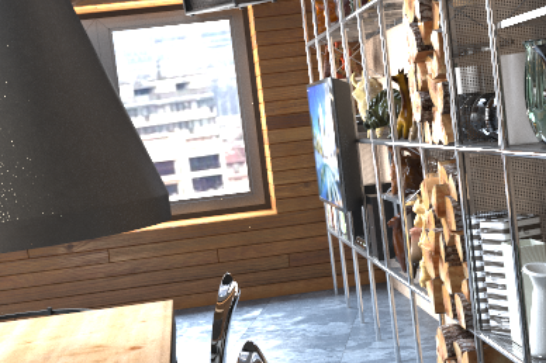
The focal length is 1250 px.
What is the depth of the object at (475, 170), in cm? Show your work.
Opposite edges: (438, 162), (504, 170)
Physical size ≈ 21.6 cm
Size in pixels = √((504 - 438)² + (170 - 162)²) = 66 px
Depth = focal length × physical size / size in pixels = 1250 × 21.6 / 66 = 409.1 cm
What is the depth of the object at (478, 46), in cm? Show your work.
Opposite edges: (436, 44), (524, 42)
Physical size ≈ 27.3 cm
Size in pixels = √((524 - 436)² + (44 - 42)²) = 88 px
Depth = focal length × physical size / size in pixels = 1250 × 27.3 / 88 = 387.8 cm
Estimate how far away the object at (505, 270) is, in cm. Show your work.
Opposite edges: (501, 212), (519, 345)
Physical size ≈ 40.4 cm
Size in pixels = √((519 - 501)² + (345 - 212)²) = 134 px
Depth = focal length × physical size / size in pixels = 1250 × 40.4 / 134 = 376.9 cm
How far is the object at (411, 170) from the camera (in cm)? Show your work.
Opposite edges: (388, 169), (435, 169)
Physical size ≈ 20.4 cm
Size in pixels = 435 - 388 = 47 px
Depth = focal length × physical size / size in pixels = 1250 × 20.4 / 47 = 542.6 cm
